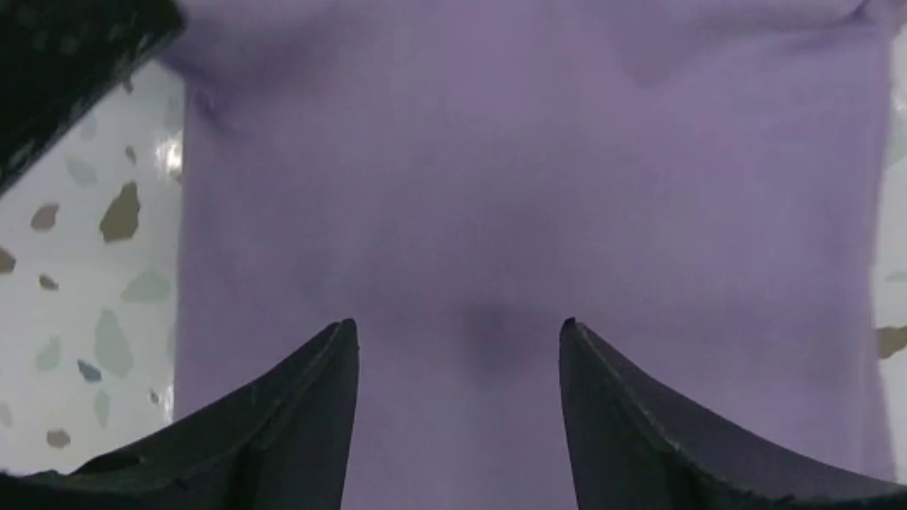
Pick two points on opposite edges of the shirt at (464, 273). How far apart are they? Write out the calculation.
Physical size ≈ 22.2 cm
Edge pixels: (179, 276), (869, 271)
Size in the image = √((869 - 179)² + (276 - 271)²) = 690 px
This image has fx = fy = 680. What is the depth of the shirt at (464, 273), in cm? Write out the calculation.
Depth = focal length × physical size / size in the image = 680 × 22.2 / 690 = 21.9 cm
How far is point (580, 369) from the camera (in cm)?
12.5
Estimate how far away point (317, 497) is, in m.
0.109
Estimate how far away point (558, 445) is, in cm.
21.6
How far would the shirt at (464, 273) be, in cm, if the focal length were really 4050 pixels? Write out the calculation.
Depth = focal length × physical size / size in the image = 4050 × 22.2 / 690 = 130.3 cm
